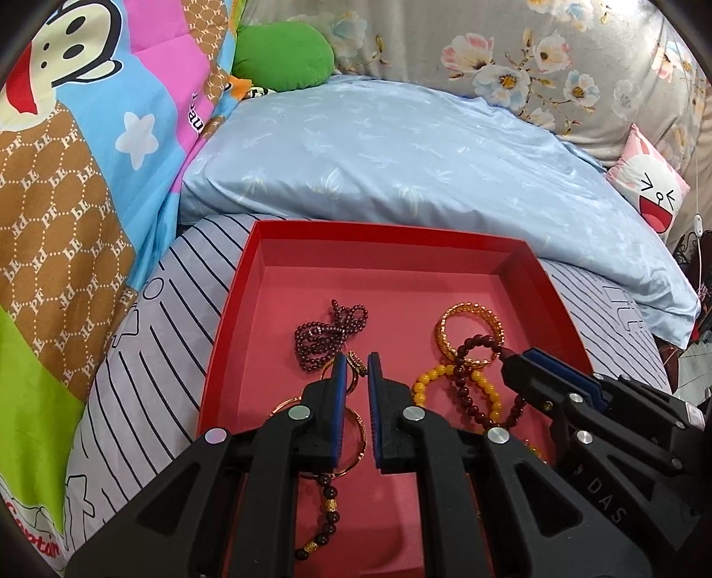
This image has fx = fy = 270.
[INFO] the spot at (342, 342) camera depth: 7.3in
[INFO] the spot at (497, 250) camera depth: 8.9in
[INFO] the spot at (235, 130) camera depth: 13.7in
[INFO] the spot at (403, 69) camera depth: 27.9in
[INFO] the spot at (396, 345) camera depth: 7.5in
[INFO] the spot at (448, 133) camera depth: 17.6in
